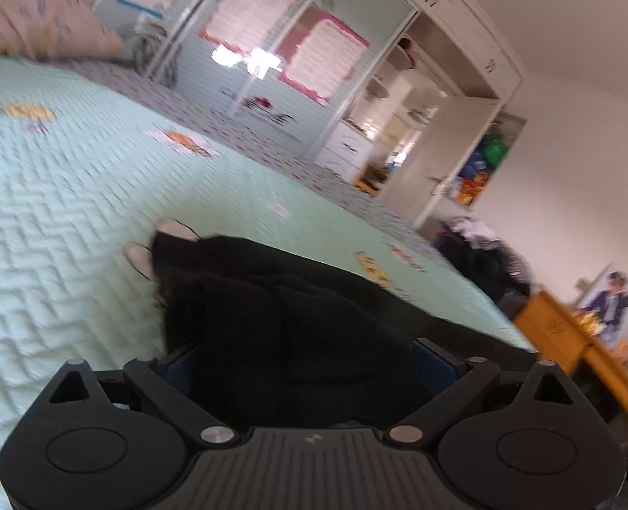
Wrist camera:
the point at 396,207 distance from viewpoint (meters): 3.2
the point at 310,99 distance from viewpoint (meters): 2.2
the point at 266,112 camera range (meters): 2.2
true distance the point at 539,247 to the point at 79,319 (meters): 2.5
